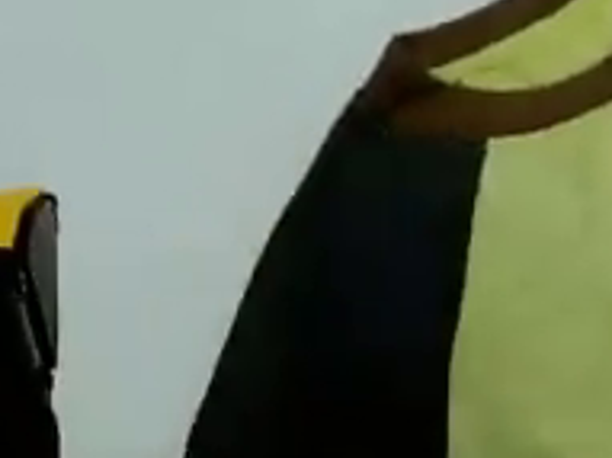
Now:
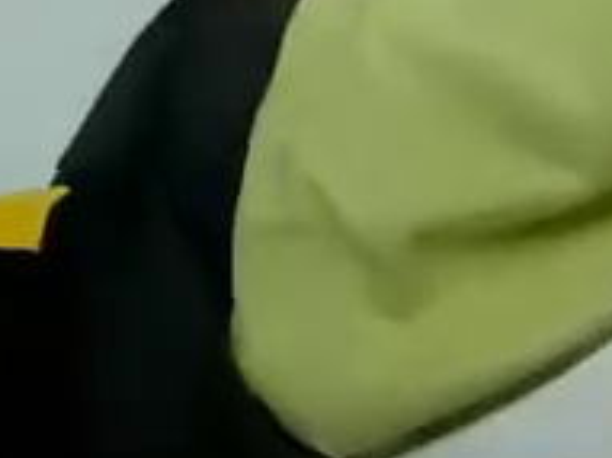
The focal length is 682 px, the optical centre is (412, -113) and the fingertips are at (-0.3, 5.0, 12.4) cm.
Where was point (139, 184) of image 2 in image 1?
[308, 429]
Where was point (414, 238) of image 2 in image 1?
out of view
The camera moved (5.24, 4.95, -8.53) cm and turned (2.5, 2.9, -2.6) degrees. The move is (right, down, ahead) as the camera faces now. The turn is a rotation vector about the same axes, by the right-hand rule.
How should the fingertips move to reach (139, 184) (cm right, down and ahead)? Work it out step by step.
In image 1: (308, 429)
Lens distortion: too large to triangulate
Estimated depth ≈ 19.7 cm
Right of the camera ≈ -9.0 cm
Down from the camera ≈ 9.8 cm
Offset = (right, down, depth) − fingertips = (-9.0, 9.8, 19.7) − (-0.3, 5.0, 12.4) = (-8.7, 4.8, 7.3) cm
Between the fingers? no
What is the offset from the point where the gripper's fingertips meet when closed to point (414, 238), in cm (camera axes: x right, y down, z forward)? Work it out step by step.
In image 1: out of view, so can't triangulate
Estimated depth ≈ 16.9 cm
Right of the camera ≈ 0.1 cm
Down from the camera ≈ 9.6 cm
Offset = (right, down, depth) − fingertips = (0.1, 9.6, 16.9) − (-0.3, 5.0, 12.4) = (0.4, 4.6, 4.5) cm
Between the fingers? no
